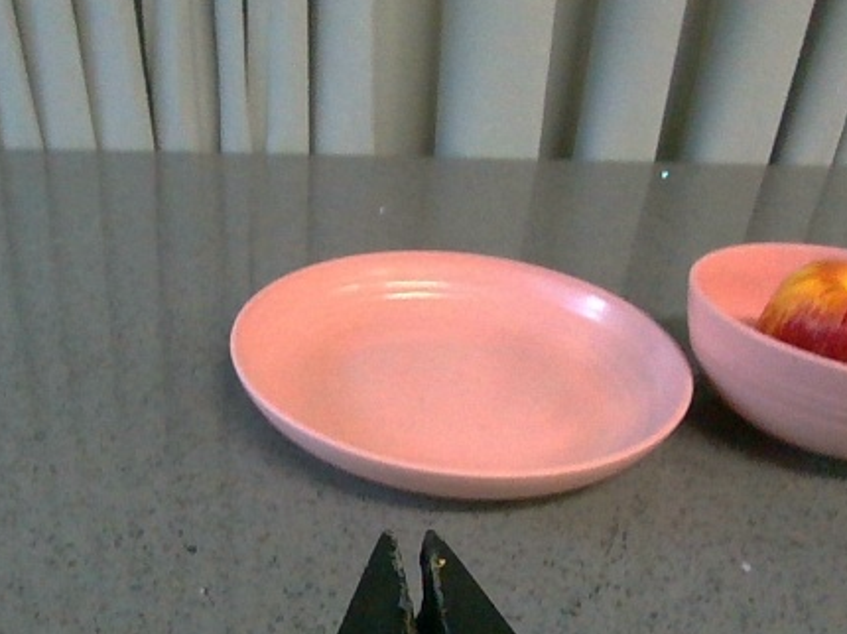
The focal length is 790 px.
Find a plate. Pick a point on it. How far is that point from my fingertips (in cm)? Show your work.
Where the fingertips would meet: pixel (391, 543), depth ≈ 10.2 cm
Plate: pixel (463, 369), depth ≈ 37.0 cm
Forward = object depth - fingertip depth = 37.0 - 10.2 = 26.8 cm
Right of the fingertips ≈ 5.7 cm
Down from the fingertips ≈ -2.5 cm
Total distance = sqrt(forward^2 + right^2 + down^2) = sqrt(26.8^2 + 5.7^2 + (-2.5)^2) = 27.5 cm
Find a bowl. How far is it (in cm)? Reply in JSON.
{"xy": [818, 396], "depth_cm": 28.3}
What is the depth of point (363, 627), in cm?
7.9
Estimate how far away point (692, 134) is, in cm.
73.4
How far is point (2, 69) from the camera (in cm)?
67.5
